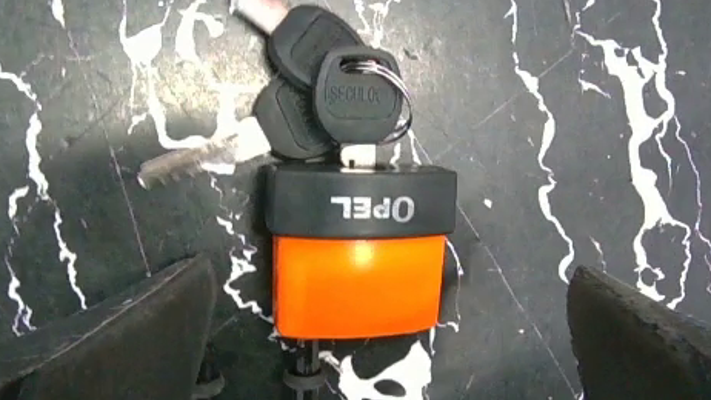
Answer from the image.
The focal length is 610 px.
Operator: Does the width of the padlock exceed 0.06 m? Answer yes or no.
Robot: No.
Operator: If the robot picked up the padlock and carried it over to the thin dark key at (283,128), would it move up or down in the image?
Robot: Up.
